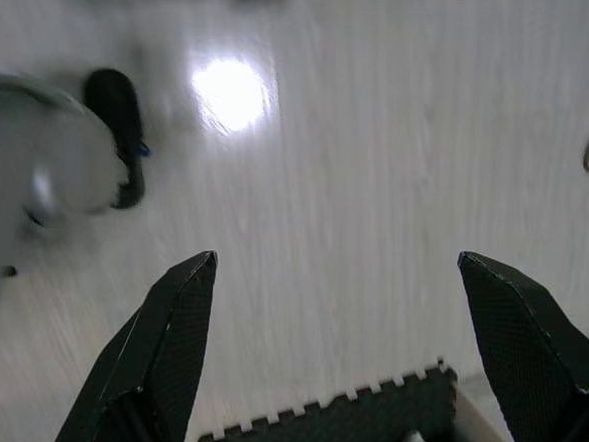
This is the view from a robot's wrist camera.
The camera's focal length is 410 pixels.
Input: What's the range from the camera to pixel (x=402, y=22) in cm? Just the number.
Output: 58.6
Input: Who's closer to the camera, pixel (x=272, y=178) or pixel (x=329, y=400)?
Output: pixel (x=272, y=178)
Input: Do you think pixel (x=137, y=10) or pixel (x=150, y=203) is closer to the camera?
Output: pixel (x=137, y=10)
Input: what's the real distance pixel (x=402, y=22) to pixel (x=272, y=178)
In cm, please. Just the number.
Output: 29.8
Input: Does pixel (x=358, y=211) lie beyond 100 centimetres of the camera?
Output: No.
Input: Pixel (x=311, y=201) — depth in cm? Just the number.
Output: 64.9
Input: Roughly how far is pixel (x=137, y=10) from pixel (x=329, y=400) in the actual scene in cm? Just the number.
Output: 70.9
